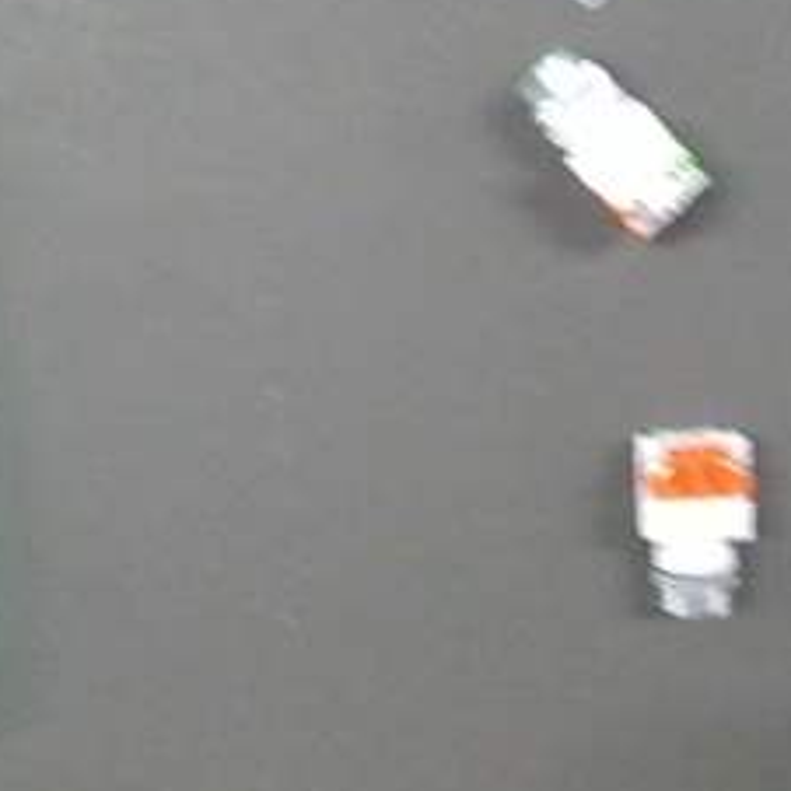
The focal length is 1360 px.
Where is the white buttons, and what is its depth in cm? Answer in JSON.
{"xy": [617, 141], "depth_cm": 43.6}
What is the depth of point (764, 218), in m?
0.475
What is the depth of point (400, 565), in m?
0.513
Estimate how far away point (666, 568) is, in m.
0.482
